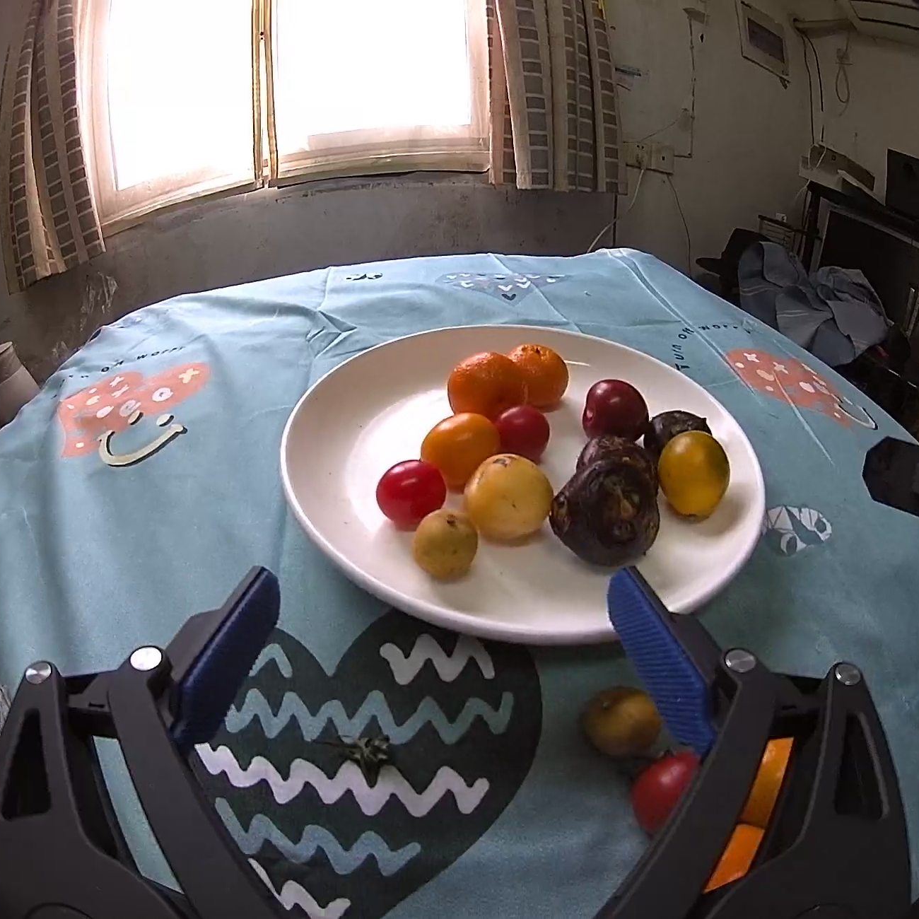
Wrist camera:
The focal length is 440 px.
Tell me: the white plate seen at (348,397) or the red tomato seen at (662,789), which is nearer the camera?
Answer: the red tomato
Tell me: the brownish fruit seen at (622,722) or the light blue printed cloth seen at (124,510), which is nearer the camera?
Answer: the brownish fruit
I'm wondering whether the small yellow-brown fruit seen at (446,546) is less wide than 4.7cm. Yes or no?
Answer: yes
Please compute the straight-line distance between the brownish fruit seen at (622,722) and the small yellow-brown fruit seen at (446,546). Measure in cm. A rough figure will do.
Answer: approximately 9cm
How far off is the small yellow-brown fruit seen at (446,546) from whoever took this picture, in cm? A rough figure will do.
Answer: approximately 16cm
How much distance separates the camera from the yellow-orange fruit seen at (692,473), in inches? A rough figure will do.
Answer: approximately 7in
